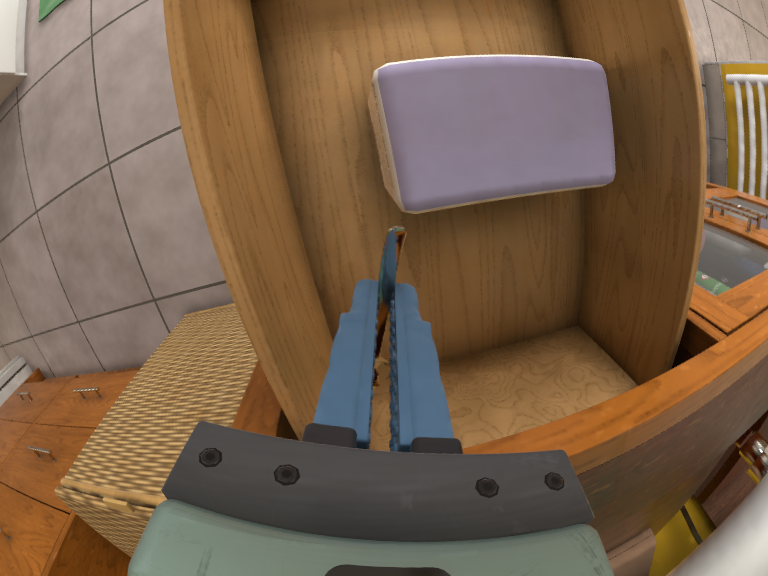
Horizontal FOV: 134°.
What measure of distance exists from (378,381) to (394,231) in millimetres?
130

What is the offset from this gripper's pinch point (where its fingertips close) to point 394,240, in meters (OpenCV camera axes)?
(0.004, -0.025, -0.027)

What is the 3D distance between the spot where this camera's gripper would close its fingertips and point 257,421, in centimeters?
13.8

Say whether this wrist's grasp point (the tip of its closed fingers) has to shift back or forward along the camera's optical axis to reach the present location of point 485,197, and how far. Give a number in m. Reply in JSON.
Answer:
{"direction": "forward", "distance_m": 0.031}

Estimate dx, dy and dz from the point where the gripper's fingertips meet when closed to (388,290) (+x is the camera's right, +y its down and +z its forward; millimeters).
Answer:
(2, -3, -7)

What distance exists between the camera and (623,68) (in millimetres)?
179

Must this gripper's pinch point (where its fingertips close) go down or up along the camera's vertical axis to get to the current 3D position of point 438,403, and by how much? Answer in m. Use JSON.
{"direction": "down", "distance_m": 0.028}

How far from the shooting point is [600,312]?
316 mm

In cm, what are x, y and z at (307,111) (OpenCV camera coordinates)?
(-6.8, -15.6, 25.7)

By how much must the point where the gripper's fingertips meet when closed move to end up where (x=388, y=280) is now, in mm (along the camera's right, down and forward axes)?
(2, -8, -10)

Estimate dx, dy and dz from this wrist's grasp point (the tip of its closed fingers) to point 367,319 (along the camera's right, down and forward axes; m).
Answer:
(-0.007, 0.008, -0.042)

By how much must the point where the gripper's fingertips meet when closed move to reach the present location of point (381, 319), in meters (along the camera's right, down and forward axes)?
(-0.002, 0.012, 0.004)

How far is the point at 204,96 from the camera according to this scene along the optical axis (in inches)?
5.00

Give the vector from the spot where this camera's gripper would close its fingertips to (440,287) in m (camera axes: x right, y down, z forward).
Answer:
(0.058, -0.005, 0.167)

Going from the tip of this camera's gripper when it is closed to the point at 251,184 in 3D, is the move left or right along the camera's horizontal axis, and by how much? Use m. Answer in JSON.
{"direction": "left", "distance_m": 0.082}

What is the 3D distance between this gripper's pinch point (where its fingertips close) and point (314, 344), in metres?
0.125

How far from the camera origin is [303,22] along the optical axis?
0.222 metres

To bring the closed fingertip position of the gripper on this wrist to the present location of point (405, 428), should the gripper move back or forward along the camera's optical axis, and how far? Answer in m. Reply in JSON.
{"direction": "back", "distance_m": 0.090}
